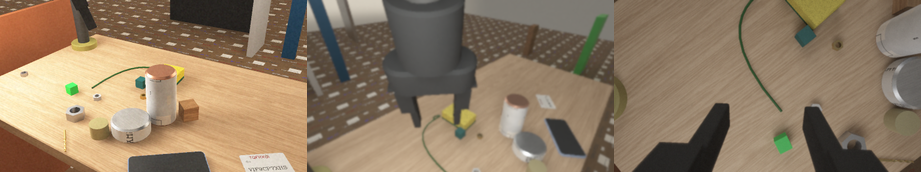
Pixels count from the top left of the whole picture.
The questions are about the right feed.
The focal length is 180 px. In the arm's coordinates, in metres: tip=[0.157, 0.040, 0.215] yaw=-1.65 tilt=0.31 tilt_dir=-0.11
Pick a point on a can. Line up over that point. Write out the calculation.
Can: pixel (903, 82)
Where the gripper would land: (766, 98)
Offset right in the picture ≈ 0.214 m
Offset up in the picture ≈ 0.037 m
Picture right, in the arm's axes = (cos(yaw), sin(yaw)) = (cos(-1.65), sin(-1.65)) = (-0.079, -0.997)
Picture up, in the arm's axes = (-sin(yaw), cos(yaw)) = (0.997, -0.079)
Move = offset right × picture right + offset up × picture up = 0.214 × (-0.079, -0.997) + 0.037 × (0.997, -0.079) = (0.020, -0.216) m
Target = tip + move = (0.157, 0.040) + (0.020, -0.216) = (0.177, -0.176) m
Length of the move = √(0.020² + (-0.216)²) = 0.217 m
Lined up before the move (within 0.02 m)? 0.217 ≥ 0.02, so no
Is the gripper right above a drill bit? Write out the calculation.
Drill bit: pixel (895, 160)
Where the gripper would land: (766, 98)
Offset right in the picture ≈ 0.232 m
Offset up in the picture ≈ -0.100 m
Picture right, in the arm's axes = (cos(yaw), sin(yaw)) = (cos(-1.65), sin(-1.65)) = (-0.079, -0.997)
Picture up, in the arm's axes = (-sin(yaw), cos(yaw)) = (0.997, -0.079)
Move = offset right × picture right + offset up × picture up = 0.232 × (-0.079, -0.997) + (-0.100) × (0.997, -0.079) = (-0.118, -0.223) m
Target = tip + move = (0.157, 0.040) + (-0.118, -0.223) = (0.039, -0.183) m
Length of the move = √((-0.118)² + (-0.223)²) = 0.252 m
Lined up (within 0.02 m)? 0.252 ≥ 0.02, so no
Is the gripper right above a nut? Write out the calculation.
Nut: pixel (850, 137)
Where the gripper would land: (766, 98)
Offset right in the picture ≈ 0.141 m
Offset up in the picture ≈ -0.056 m
Picture right, in the arm's axes = (cos(yaw), sin(yaw)) = (cos(-1.65), sin(-1.65)) = (-0.079, -0.997)
Picture up, in the arm's axes = (-sin(yaw), cos(yaw)) = (0.997, -0.079)
Move = offset right × picture right + offset up × picture up = 0.141 × (-0.079, -0.997) + (-0.056) × (0.997, -0.079) = (-0.067, -0.136) m
Target = tip + move = (0.157, 0.040) + (-0.067, -0.136) = (0.090, -0.096) m
Length of the move = √((-0.067)² + (-0.136)²) = 0.152 m
Lined up (within 0.02 m)? 0.152 ≥ 0.02, so no
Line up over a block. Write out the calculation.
Block: pixel (805, 36)
Where the gripper would land: (766, 98)
Offset right in the picture ≈ 0.058 m
Offset up in the picture ≈ 0.106 m
Picture right, in the arm's axes = (cos(yaw), sin(yaw)) = (cos(-1.65), sin(-1.65)) = (-0.079, -0.997)
Picture up, in the arm's axes = (-sin(yaw), cos(yaw)) = (0.997, -0.079)
Move = offset right × picture right + offset up × picture up = 0.058 × (-0.079, -0.997) + 0.106 × (0.997, -0.079) = (0.101, -0.066) m
Target = tip + move = (0.157, 0.040) + (0.101, -0.066) = (0.258, -0.026) m
Length of the move = √(0.101² + (-0.066)²) = 0.121 m
Lined up before the move (within 0.02 m)? 0.121 ≥ 0.02, so no
